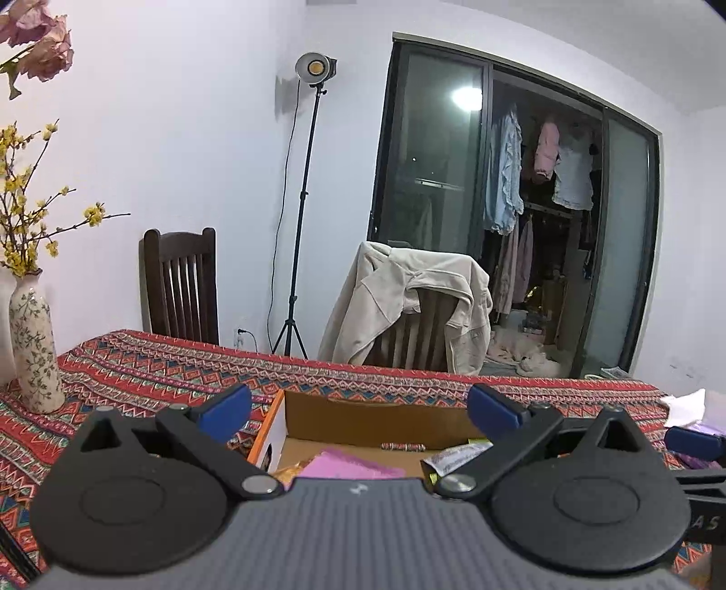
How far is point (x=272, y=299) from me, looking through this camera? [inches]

69.0 in.

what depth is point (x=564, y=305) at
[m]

3.514 m.

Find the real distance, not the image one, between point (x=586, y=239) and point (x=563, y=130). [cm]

140.5 cm.

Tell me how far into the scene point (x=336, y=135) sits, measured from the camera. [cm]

175.0 cm.

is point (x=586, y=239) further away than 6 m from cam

No.

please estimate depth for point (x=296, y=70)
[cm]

146.2 cm.

